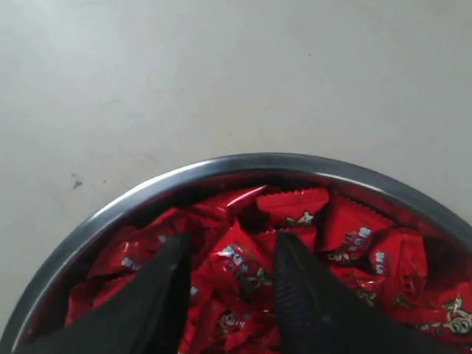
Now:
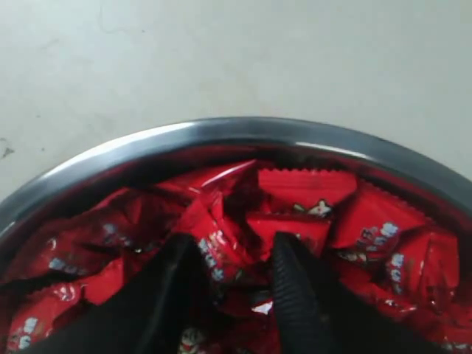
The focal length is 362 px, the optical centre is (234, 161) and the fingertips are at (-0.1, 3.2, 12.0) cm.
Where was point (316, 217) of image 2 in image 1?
[304, 225]
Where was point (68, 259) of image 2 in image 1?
[134, 259]
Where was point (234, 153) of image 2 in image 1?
[249, 179]
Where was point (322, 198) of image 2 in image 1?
[306, 210]
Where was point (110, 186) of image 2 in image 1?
[161, 207]
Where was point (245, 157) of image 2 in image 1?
[259, 182]
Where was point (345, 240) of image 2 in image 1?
[332, 243]
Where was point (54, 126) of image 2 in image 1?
[113, 163]
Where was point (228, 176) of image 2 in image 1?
[246, 197]
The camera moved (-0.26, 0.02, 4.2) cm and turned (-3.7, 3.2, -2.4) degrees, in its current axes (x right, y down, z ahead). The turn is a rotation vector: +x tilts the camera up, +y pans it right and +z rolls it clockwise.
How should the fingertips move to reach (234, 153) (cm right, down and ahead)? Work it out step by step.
Match in image 1: (249, 179)
Lens distortion: small
Without the rotation = (249, 179) rotated by (3.7, -3.2, 2.4) degrees = (228, 156)
Parallax in x = 228 − 234 = -6 px, too small to triangulate
Depth by eye ≈ 11.4 cm
Right of the camera = (x − centre x) × depth / focal length = (234 − 234) × 11.4 / 362 = 0.0 cm
Down from the camera = (y − centre y) × depth / focal length = (153 − 161) × 11.4 / 362 = -0.3 cm
Offset = (right, down, depth) − fingertips = (0.0, -0.3, 11.4) − (-0.1, 3.2, 12.0) = (0.1, -3.5, -0.6) cm
Between the fingers? no
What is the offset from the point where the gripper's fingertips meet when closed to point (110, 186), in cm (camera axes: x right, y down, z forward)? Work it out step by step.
Match in image 1: (161, 207)
Lens distortion: small
Without the rotation = (161, 207) rotated by (3.7, -3.2, 2.4) degrees = (139, 180)
Parallax in x = 139 − 110 = 29 px
Pixels from centre = 139 − 234 = -95 px
Depth = (focal length × move right − pixels from centre × move ahead) / parallax = (362 × (-0.26) − (-95) × 4.2) / 29 = (-94.12 − (-399)) / 29 = 304.88 / 29 = 10.5 cm
Right of the camera = (x − centre x) × depth / focal length = (110 − 234) × 10.5 / 362 = -3.6 cm
Down from the camera = (y − centre y) × depth / focal length = (186 − 161) × 10.5 / 362 = 0.7 cm
Offset = (right, down, depth) − fingertips = (-3.6, 0.7, 10.5) − (-0.1, 3.2, 12.0) = (-3.5, -2.5, -1.5) cm
Between the fingers? no
